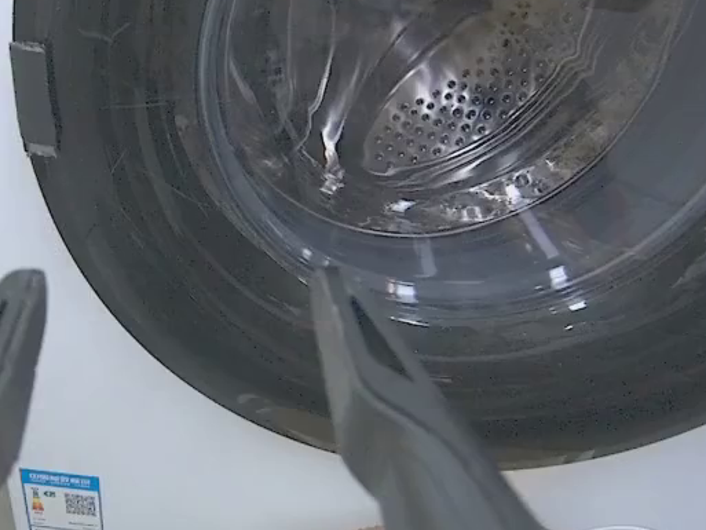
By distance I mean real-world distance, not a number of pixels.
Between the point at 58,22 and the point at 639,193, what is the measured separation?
361 millimetres

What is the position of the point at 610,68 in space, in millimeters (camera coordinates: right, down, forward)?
(151, -119, 446)

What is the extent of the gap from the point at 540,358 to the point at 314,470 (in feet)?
0.622

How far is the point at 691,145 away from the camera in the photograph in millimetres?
441

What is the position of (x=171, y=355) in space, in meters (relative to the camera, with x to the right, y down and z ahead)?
(-0.117, 0.060, 0.427)

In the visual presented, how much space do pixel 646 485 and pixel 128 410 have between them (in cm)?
38.8

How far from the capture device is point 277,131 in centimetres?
43.4

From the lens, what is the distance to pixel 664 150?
18.02 inches

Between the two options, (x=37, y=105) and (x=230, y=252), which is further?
(x=230, y=252)

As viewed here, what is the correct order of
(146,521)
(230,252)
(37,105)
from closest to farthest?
(37,105), (230,252), (146,521)

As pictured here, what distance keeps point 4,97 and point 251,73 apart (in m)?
0.149

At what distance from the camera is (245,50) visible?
0.398 m

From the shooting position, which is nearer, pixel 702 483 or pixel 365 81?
pixel 365 81

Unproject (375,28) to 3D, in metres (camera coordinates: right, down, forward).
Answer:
(0.012, -0.143, 0.418)

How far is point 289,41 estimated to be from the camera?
40.9cm

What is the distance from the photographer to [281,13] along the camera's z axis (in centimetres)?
39.6

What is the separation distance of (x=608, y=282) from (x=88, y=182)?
1.045 feet

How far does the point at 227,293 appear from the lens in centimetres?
42.5

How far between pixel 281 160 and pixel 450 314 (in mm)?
151

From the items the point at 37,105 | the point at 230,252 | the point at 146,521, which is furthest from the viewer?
the point at 146,521

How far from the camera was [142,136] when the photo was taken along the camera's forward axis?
1.220ft

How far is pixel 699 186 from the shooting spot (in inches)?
17.65

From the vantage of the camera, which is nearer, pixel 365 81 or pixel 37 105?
pixel 37 105
